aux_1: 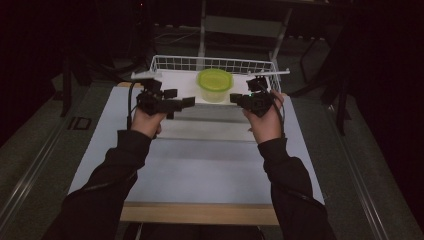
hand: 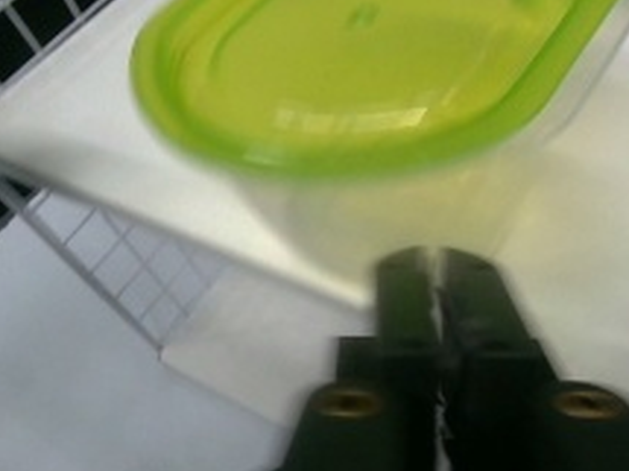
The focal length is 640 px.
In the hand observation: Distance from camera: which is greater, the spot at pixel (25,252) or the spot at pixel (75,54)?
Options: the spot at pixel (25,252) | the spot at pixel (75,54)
the spot at pixel (25,252)
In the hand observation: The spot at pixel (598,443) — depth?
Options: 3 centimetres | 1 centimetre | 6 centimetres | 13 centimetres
6 centimetres
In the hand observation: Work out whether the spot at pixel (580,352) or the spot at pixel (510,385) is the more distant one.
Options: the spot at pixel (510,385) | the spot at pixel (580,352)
the spot at pixel (580,352)
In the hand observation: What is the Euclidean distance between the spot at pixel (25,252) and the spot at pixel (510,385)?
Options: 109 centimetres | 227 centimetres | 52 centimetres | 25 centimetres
52 centimetres
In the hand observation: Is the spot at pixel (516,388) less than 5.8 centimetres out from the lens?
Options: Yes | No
No
